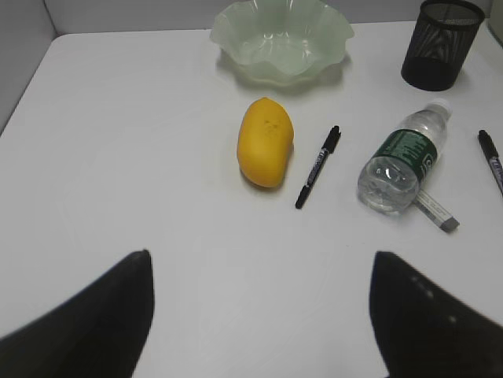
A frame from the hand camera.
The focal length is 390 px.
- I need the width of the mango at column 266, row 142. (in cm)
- 7cm.
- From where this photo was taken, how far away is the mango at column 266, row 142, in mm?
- 431mm.
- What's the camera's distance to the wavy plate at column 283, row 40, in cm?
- 66cm.
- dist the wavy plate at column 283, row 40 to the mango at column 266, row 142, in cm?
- 30cm.
